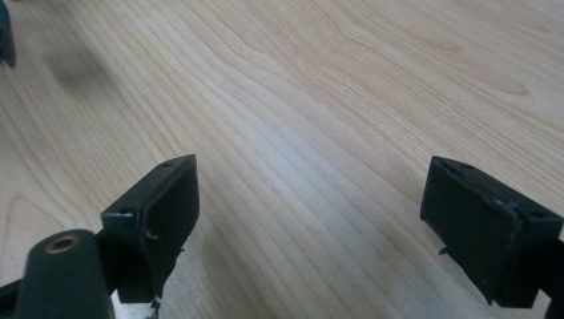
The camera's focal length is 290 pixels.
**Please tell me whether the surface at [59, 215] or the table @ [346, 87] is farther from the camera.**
The table @ [346, 87] is deeper.

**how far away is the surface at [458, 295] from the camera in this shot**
It's about 10.1 cm away.

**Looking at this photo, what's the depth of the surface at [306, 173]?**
The surface at [306, 173] sits about 12.4 cm away.

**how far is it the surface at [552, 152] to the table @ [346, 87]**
Looks like 10.0 cm.

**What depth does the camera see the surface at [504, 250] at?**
Roughly 6.5 cm from the viewpoint.

